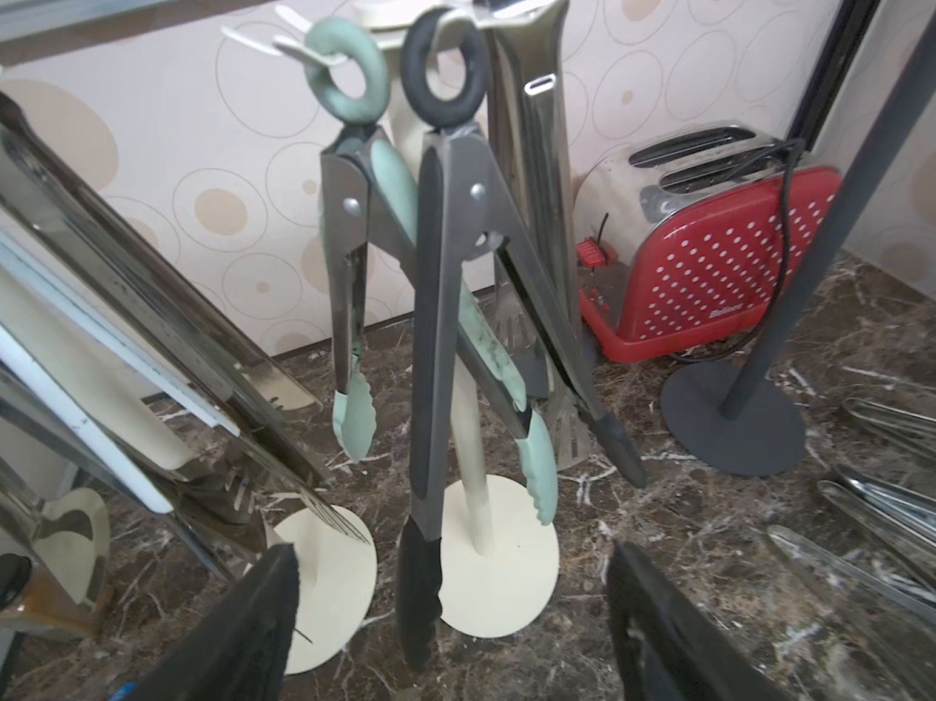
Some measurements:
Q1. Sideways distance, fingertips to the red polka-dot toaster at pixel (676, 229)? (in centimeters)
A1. 22.2 right

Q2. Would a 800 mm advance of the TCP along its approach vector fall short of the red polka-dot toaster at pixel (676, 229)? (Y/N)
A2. N

